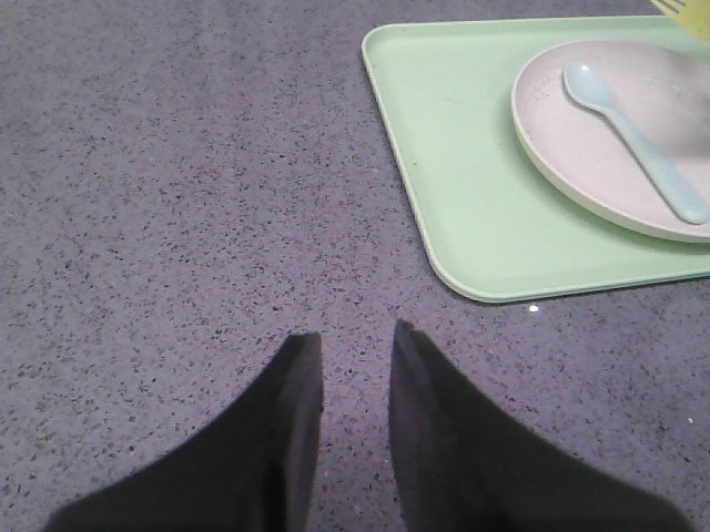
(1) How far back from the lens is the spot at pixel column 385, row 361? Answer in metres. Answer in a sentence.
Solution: The range from the camera to the spot at pixel column 385, row 361 is 0.282 m.
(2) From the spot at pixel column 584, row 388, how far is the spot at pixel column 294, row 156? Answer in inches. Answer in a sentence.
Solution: A string stretched from the spot at pixel column 584, row 388 to the spot at pixel column 294, row 156 would measure 8.8 in.
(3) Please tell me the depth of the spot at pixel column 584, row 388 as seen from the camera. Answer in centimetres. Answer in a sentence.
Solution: The distance from the camera to the spot at pixel column 584, row 388 is 28.1 cm.
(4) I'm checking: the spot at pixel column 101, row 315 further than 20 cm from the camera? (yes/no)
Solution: yes
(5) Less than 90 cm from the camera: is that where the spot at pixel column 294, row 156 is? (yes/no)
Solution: yes
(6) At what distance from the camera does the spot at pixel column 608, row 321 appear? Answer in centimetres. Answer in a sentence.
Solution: The spot at pixel column 608, row 321 appears at a camera distance of 30.7 cm.
